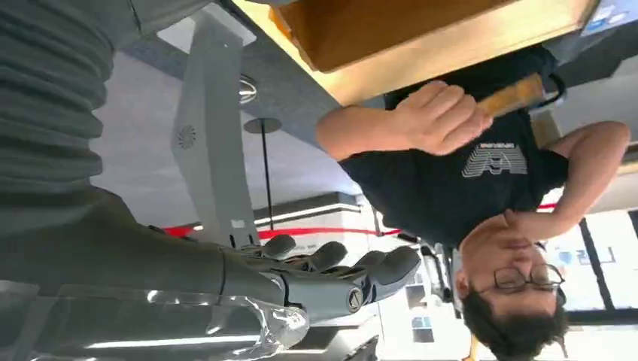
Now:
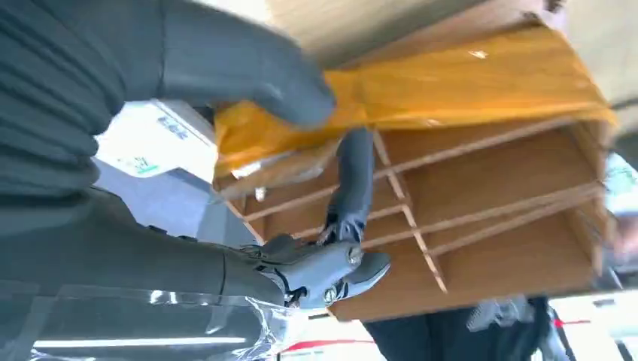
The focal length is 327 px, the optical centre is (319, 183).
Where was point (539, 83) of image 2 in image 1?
out of view
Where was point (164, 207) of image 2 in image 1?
[140, 101]
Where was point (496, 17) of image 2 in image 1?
out of view
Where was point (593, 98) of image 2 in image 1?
out of view
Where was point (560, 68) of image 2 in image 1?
out of view
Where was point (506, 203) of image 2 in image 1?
out of view
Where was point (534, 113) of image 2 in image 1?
out of view
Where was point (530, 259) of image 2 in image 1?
out of view
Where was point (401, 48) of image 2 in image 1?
out of view
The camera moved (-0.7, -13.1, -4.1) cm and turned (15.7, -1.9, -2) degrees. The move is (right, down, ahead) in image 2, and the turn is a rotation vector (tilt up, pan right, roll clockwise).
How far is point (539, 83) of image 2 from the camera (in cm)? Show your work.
Same point in image 1: out of view, so can't triangulate
Estimated depth ≈ 14.4 cm
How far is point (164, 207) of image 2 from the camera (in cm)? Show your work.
Same point in image 1: (140, 101)
Lens distortion: small
With the camera's turn undone = (140, 101) rotated by (-15.7, 1.9, 2) degrees = (161, 187)
Shift in y = 187 − 207 = -20 px
Pixels from centre = 187 − 183 = 4 px
Depth = (focal length × move down − pixels from centre × move ahead) ÷ shift = (327 × (-13.1) − 4 × (-4.1)) ÷ (-20) = (-4283.7 − (-16.4)) ÷ (-20) = -4267.3 ÷ (-20) = 213.4 cm
